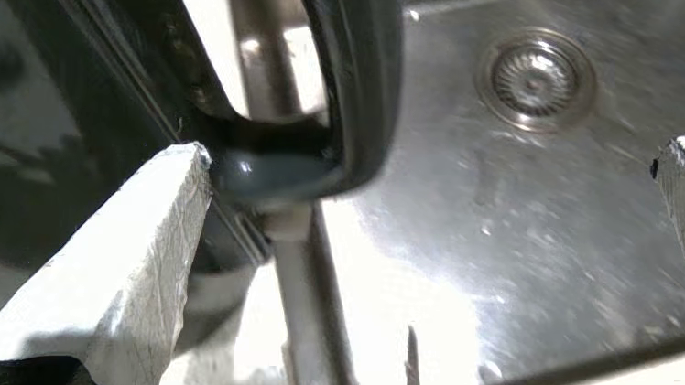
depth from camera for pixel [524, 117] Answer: approximately 21.6 in
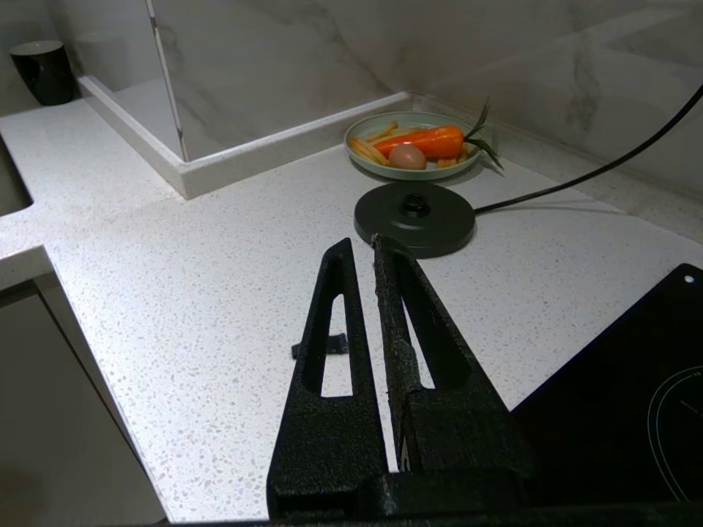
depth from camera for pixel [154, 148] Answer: approximately 24.7 in
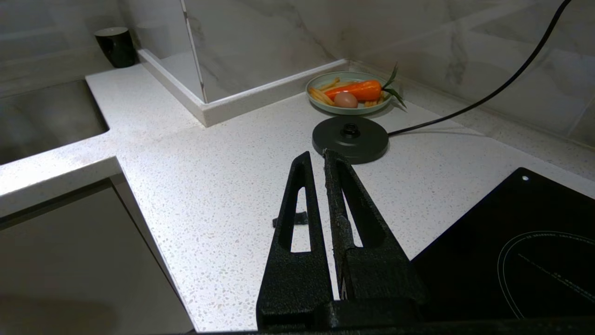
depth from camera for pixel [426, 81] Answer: approximately 24.4 in
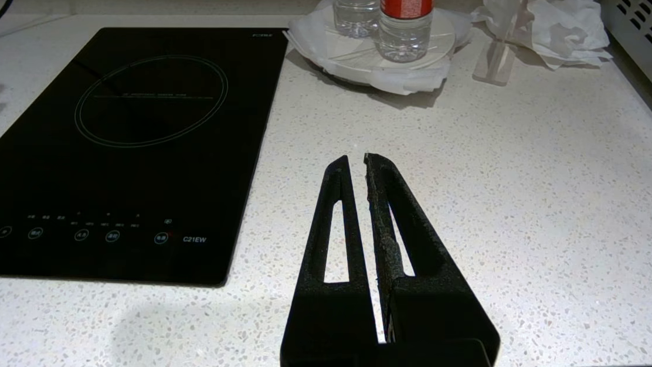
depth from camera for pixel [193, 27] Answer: approximately 23.5 in
